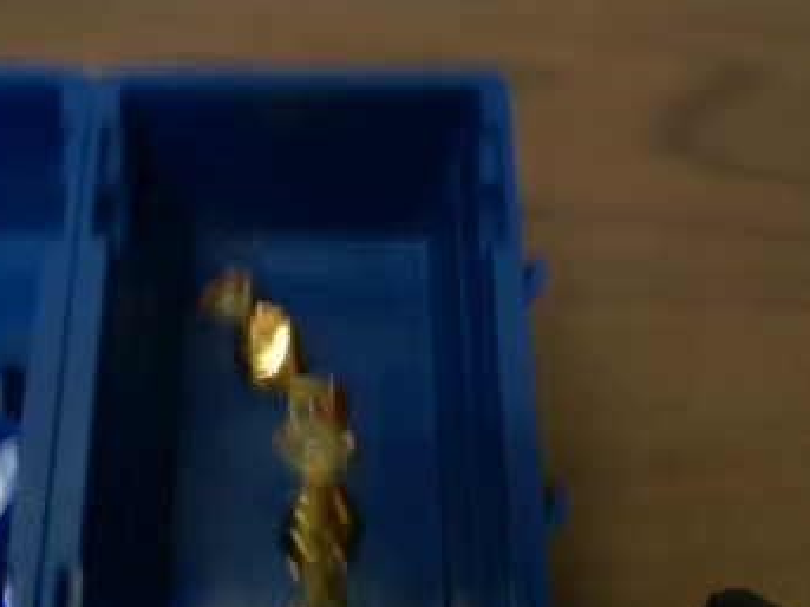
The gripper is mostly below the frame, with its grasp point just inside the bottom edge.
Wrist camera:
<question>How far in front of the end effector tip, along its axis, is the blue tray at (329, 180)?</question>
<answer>0.146 m</answer>
